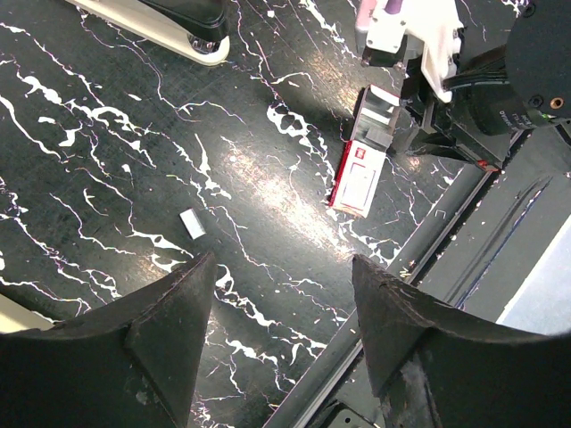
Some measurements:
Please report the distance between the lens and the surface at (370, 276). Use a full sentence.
The surface at (370, 276) lies at roughly 4.7 inches from the camera.

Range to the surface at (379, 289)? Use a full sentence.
The surface at (379, 289) lies at roughly 4.3 inches from the camera.

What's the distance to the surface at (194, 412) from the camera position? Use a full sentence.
The distance from the camera to the surface at (194, 412) is 12.8 inches.

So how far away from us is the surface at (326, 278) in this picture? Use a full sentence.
Looking through the camera, the surface at (326, 278) is about 13.9 inches away.

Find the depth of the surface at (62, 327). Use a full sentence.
Seen from the camera, the surface at (62, 327) lies at a depth of 2.8 inches.

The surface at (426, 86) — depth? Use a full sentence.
In camera coordinates, the surface at (426, 86) has a depth of 9.1 inches.

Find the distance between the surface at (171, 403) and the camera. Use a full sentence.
The z-distance from the camera to the surface at (171, 403) is 3.8 inches.

